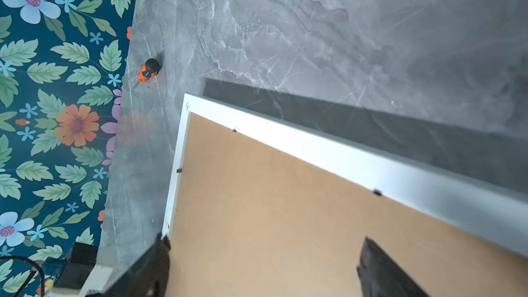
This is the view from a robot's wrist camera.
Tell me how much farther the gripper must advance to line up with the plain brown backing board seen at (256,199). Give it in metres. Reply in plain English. About 0.087m.
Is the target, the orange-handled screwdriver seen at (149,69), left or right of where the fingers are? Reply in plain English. The answer is left.
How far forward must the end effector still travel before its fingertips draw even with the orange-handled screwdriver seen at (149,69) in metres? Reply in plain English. About 0.335m.
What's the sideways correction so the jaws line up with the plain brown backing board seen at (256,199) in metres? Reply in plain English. It's 0.003m to the left.
